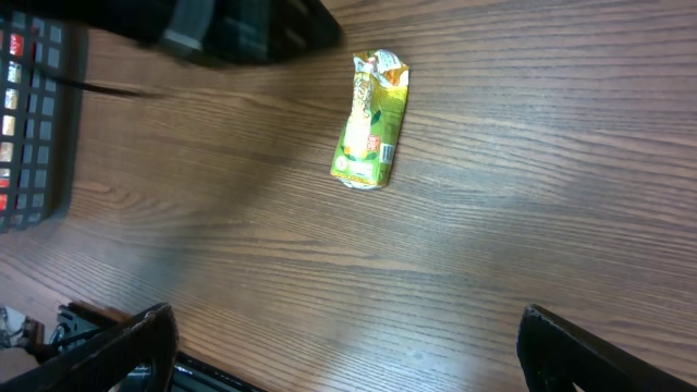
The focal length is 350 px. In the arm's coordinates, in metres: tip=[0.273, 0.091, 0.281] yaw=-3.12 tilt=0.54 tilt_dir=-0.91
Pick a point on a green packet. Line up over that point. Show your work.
Green packet: at (364, 156)
Where the gripper would land: (440, 226)
Error right in the picture: about -0.070 m
Error up in the picture: about 0.072 m
Picture right, in the arm's axes = (cos(yaw), sin(yaw)) = (cos(-3.12), sin(-3.12)) = (-1.000, -0.022)
Picture up, in the arm's axes = (-sin(yaw), cos(yaw)) = (0.022, -1.000)
Move = error right * picture right + error up * picture up = -0.070 * (-1.000, -0.022) + 0.072 * (0.022, -1.000) = (0.072, -0.070) m
Goal = tip + move = (0.273, 0.091) + (0.072, -0.070) = (0.345, 0.021) m
Length of the move = sqrt(0.072^2 + (-0.070)^2) = 0.100 m
Lined up before the move (within 0.02 m)? 0.100 >= 0.02, so no
